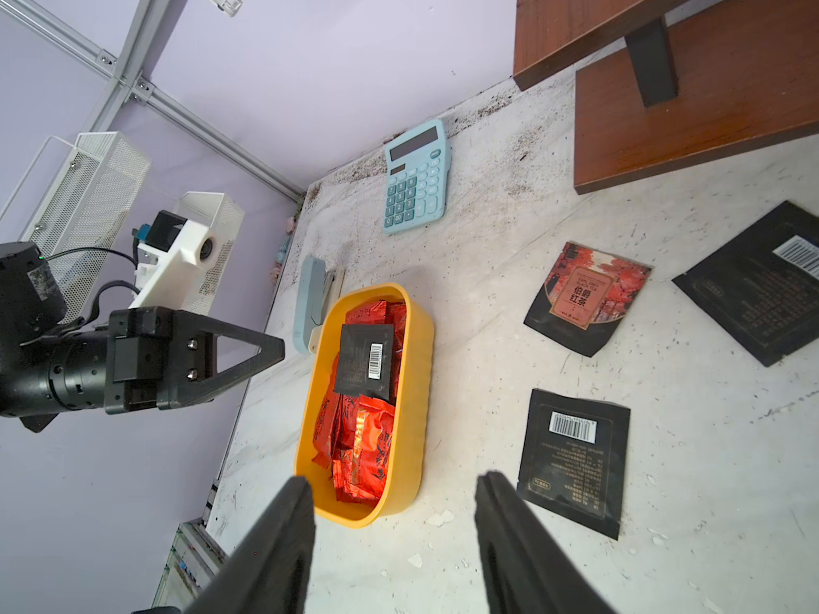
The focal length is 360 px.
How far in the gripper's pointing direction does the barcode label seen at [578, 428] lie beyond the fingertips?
6.1in
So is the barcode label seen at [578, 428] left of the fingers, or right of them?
Right
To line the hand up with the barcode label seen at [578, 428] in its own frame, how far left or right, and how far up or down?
6.1in to the right; 5.5in down
